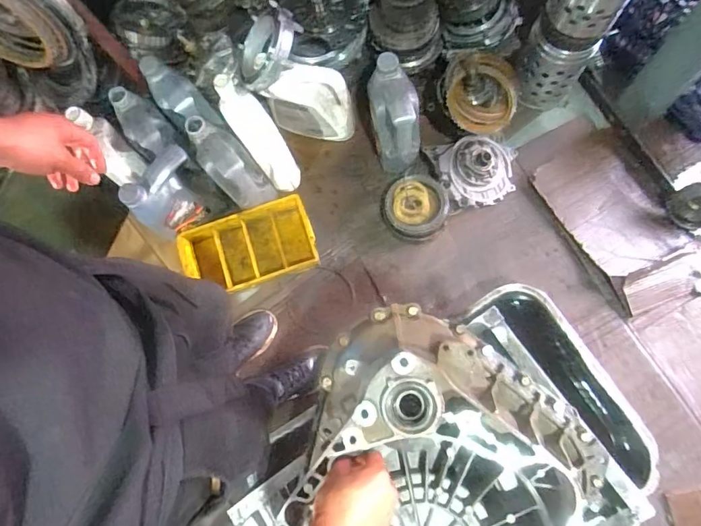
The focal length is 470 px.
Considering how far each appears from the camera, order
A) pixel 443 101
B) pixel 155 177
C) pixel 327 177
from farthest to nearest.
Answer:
1. pixel 327 177
2. pixel 443 101
3. pixel 155 177

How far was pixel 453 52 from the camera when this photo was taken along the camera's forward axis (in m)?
1.326

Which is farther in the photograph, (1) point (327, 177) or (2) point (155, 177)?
(1) point (327, 177)

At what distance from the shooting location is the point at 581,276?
4.205ft

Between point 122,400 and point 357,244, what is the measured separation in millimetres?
1016

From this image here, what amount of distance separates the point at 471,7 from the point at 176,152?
83.6 centimetres

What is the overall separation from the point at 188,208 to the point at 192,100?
26.5 cm

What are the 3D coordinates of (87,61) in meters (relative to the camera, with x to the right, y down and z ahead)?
(-0.623, -0.476, 1.119)

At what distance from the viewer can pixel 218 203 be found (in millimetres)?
1330

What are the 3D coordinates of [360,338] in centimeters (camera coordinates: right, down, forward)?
(1.4, 10.5, 65.8)

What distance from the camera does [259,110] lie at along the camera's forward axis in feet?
3.923

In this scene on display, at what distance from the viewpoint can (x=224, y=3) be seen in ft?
4.133

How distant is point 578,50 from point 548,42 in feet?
0.253

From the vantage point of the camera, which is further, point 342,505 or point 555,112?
point 555,112

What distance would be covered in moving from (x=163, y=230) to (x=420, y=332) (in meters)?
0.854

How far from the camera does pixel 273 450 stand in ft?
3.576

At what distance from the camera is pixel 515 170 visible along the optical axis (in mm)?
1325

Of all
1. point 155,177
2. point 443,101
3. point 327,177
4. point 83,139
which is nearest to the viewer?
point 83,139

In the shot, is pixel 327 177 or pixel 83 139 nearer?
pixel 83 139

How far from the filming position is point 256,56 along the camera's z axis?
3.814 ft

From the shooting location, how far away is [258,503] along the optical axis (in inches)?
32.42

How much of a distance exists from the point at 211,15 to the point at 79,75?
0.385 metres

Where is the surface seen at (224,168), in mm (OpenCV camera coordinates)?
(-294, -220, 1104)
